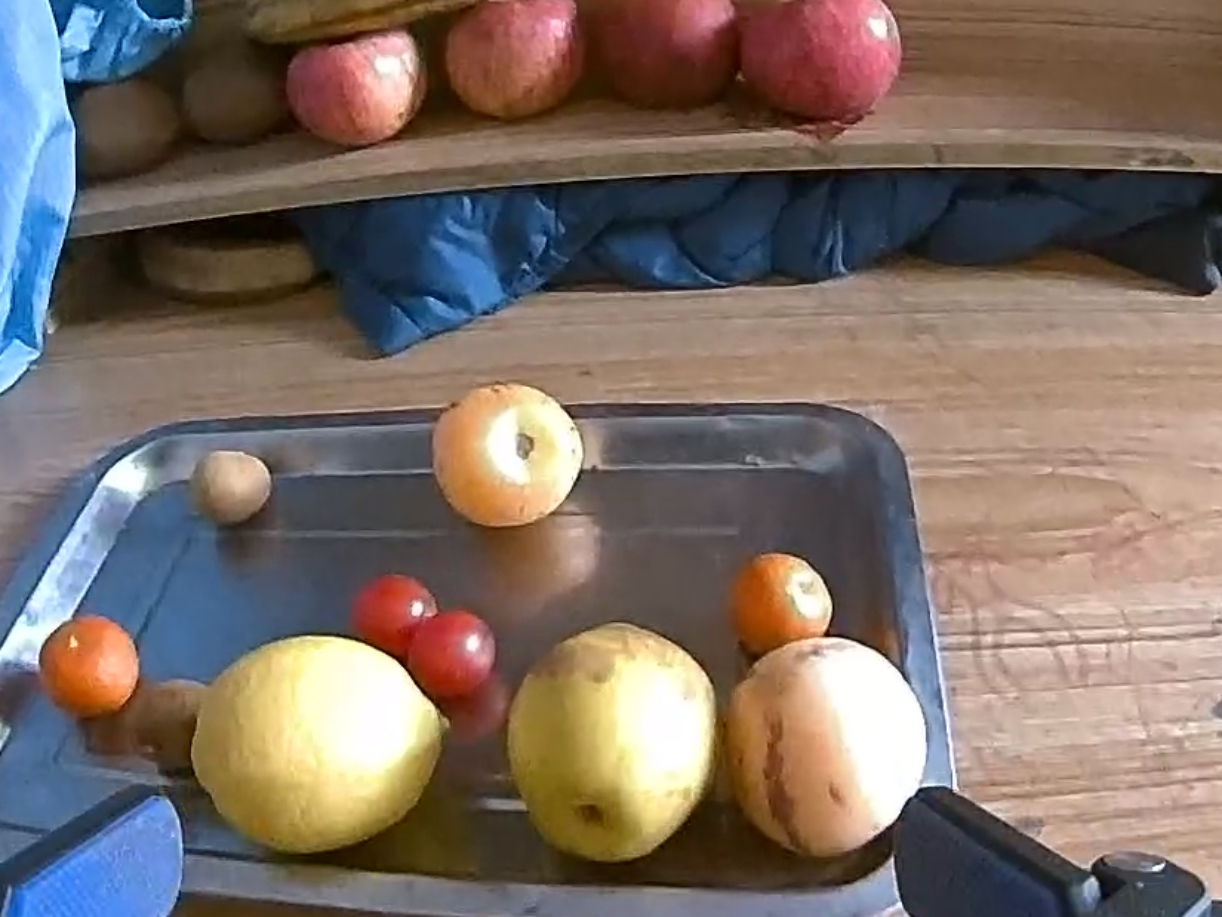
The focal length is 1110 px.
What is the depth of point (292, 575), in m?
0.37
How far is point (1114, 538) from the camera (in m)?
0.32
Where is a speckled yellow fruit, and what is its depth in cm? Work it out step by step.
Pixel: (314, 737)
Edge pixels: (221, 813), (406, 674)
Size in the image = sqrt((406 - 221)^2 + (813 - 674)^2) = 231 px
Actual size: about 5.8 cm
Depth = focal length * actual size / size in the image = 1110 * 5.8 / 231 = 27.9 cm
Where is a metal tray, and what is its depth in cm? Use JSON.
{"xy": [685, 489], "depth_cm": 37.2}
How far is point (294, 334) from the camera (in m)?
0.50
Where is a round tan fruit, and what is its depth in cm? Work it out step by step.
Pixel: (504, 449)
Edge pixels: (433, 455), (582, 455)
Size in the image = 582 - 433 = 149 px
Actual size: about 4.8 cm
Depth = focal length * actual size / size in the image = 1110 * 4.8 / 149 = 35.8 cm
